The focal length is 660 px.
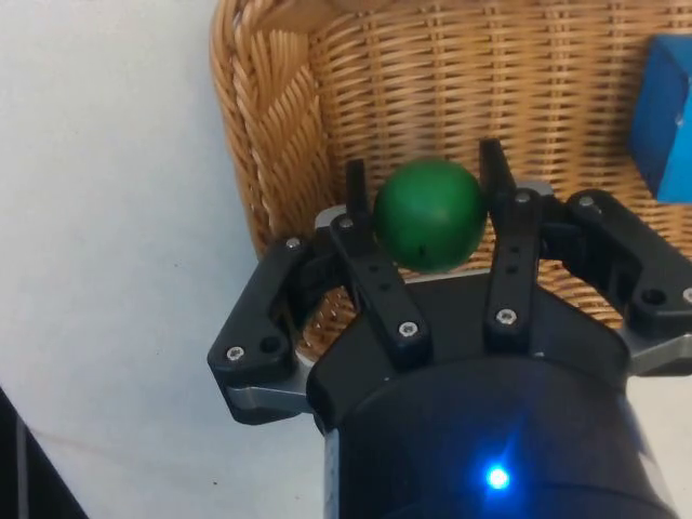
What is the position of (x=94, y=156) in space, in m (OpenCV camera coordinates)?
(-0.129, -0.058, 0.336)

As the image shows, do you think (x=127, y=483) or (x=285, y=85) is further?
(x=127, y=483)

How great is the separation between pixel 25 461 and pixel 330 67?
40.5 cm

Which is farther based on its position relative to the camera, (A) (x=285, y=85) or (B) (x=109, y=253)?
(B) (x=109, y=253)

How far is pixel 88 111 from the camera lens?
0.320 m

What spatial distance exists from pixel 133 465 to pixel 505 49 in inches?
15.98

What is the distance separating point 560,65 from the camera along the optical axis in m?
0.280

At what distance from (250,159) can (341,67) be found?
0.063 metres

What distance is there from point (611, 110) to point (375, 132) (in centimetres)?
10.3

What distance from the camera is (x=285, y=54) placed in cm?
25.5

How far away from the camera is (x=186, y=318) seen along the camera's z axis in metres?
0.404

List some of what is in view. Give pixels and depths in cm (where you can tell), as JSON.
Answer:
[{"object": "green ball", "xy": [429, 216]}, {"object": "blue cube", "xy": [665, 120], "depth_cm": 25.1}, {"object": "woven basket", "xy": [271, 120], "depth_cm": 26.0}]

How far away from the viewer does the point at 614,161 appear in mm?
305

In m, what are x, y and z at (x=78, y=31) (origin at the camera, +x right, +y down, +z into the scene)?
(-0.120, -0.107, 0.296)

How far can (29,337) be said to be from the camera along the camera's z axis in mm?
422

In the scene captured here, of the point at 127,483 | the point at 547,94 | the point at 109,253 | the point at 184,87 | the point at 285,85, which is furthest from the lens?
the point at 127,483

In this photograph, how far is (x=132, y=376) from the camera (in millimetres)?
441

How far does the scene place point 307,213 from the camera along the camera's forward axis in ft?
0.981
